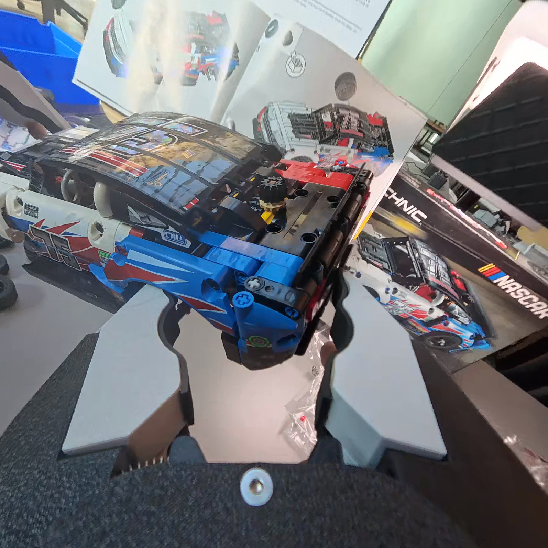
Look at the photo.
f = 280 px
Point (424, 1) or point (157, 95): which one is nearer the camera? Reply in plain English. Comparing how far point (424, 1) and point (157, 95) are from the camera, the nearer is point (157, 95).
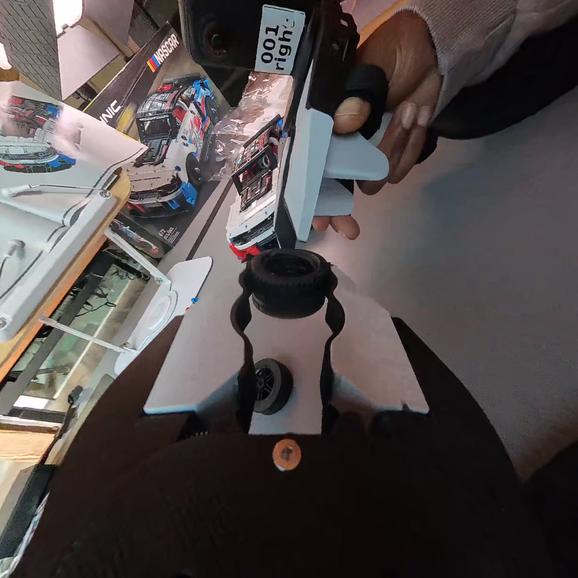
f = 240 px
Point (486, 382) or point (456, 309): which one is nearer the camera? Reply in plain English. Comparing how far point (486, 382) and point (456, 309) are from the camera, the nearer is point (486, 382).
